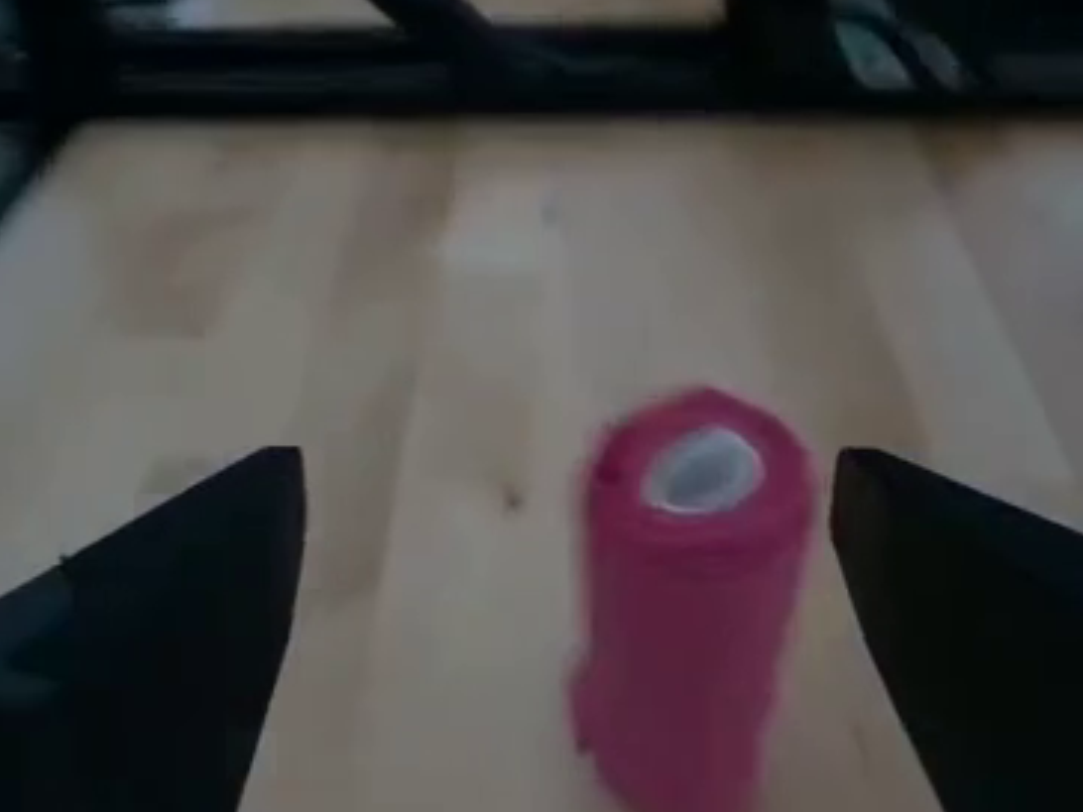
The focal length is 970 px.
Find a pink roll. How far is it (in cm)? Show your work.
Position in the image: (700, 498)
Edges: (588, 591), (786, 630)
Apparent size = √((786 − 588)² + (630 − 591)²) = 202 px
True size ≈ 3.9 cm
Depth = focal length × true size ÷ apparent size = 970 × 3.9 ÷ 202 = 18.7 cm
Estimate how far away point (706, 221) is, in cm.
41.6
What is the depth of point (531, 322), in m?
0.373
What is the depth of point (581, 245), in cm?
40.8
